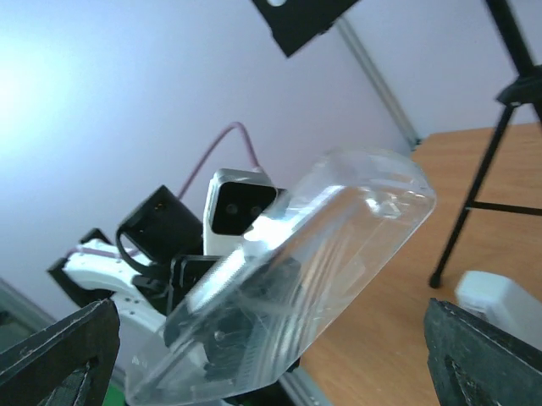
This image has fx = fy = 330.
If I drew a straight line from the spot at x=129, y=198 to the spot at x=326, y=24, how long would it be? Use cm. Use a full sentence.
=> The distance of the spot at x=129, y=198 from the spot at x=326, y=24 is about 56.8 centimeters.
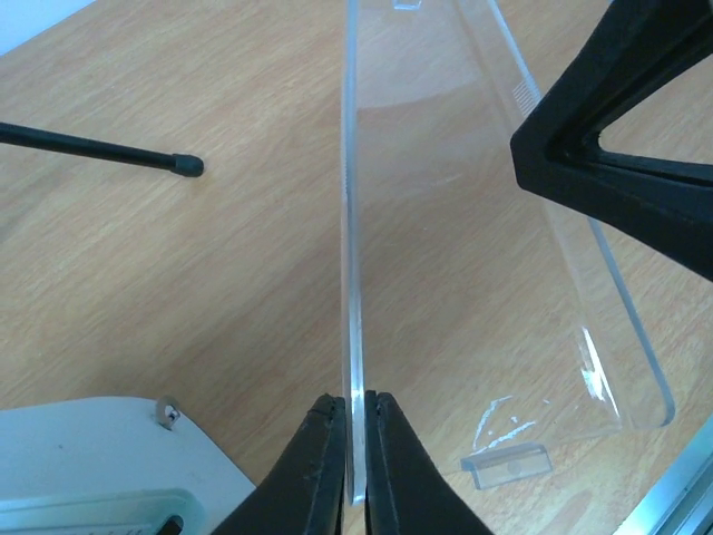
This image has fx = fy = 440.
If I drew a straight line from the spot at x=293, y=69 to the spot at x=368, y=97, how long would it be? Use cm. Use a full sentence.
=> The distance of the spot at x=293, y=69 from the spot at x=368, y=97 is about 8.6 centimeters.
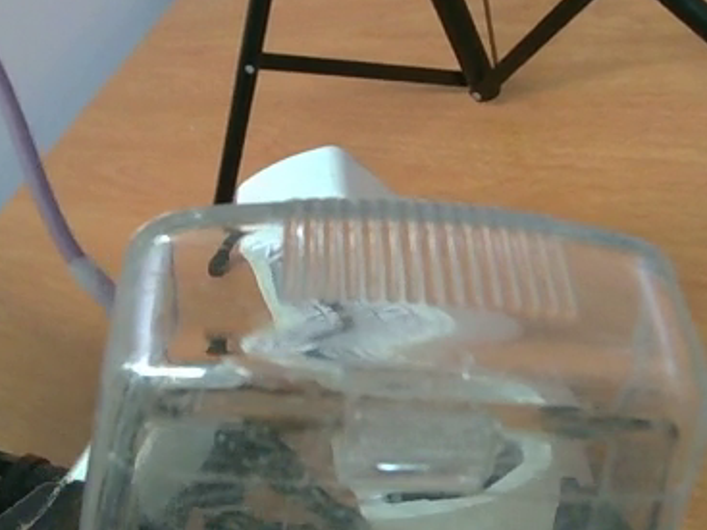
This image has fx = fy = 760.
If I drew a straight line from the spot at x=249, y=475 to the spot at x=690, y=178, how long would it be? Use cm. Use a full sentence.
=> The distance of the spot at x=249, y=475 from the spot at x=690, y=178 is about 40.3 centimeters.
